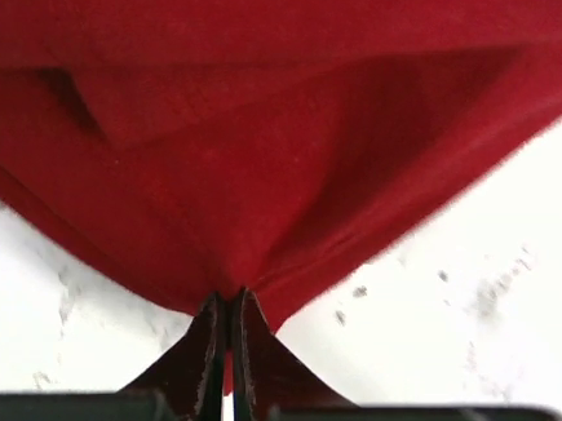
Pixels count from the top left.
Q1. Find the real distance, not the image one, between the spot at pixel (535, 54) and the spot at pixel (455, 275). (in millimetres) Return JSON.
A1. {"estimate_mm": 71}

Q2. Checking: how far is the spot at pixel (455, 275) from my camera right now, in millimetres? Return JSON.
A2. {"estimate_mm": 169}

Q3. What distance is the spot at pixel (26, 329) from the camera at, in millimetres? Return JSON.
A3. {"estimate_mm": 151}

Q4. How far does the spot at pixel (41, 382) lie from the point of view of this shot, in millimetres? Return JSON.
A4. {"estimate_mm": 163}

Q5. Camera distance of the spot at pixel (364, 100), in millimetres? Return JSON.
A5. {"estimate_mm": 132}

